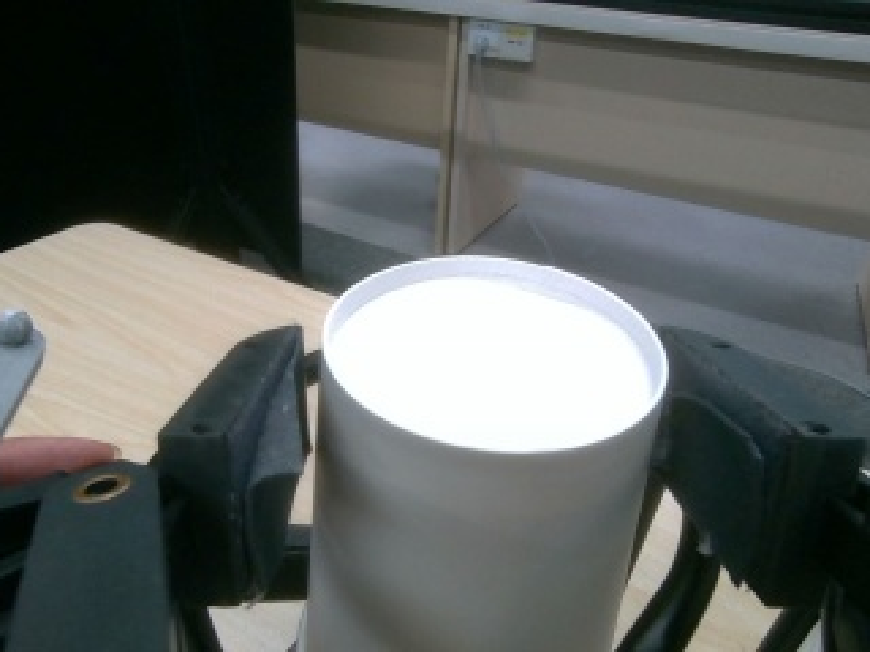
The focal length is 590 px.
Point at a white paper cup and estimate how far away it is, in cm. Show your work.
Pixel: (493, 376)
Opposite edges: (318, 448), (646, 473)
Size in the image = √((646 − 318)² + (473 − 448)²) = 329 px
True size ≈ 4.6 cm
Distance = focal length × true size / size in the image = 590 × 4.6 / 329 = 8.2 cm
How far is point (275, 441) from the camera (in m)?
0.078
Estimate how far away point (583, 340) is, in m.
0.093
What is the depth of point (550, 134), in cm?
154.9
